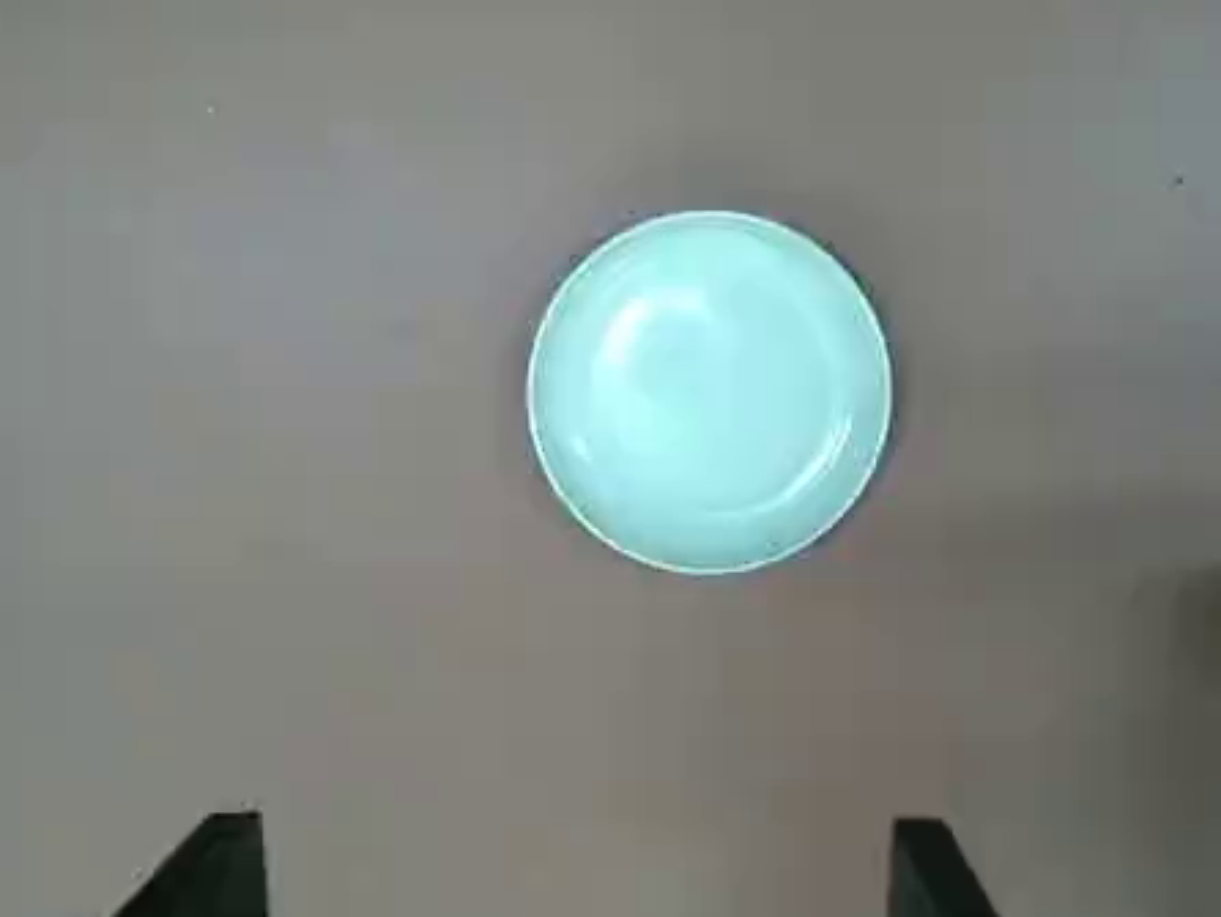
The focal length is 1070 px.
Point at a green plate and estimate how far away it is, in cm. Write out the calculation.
Position in the image: (710, 365)
Opposite edges: (529, 392), (891, 392)
Span in the image = 891 - 529 = 362 px
Physical span ~ 19.8 cm
Depth = focal length * physical span / span in the image = 1070 * 19.8 / 362 = 58.5 cm
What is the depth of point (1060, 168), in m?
0.57
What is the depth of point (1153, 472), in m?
0.60
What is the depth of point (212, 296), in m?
0.61
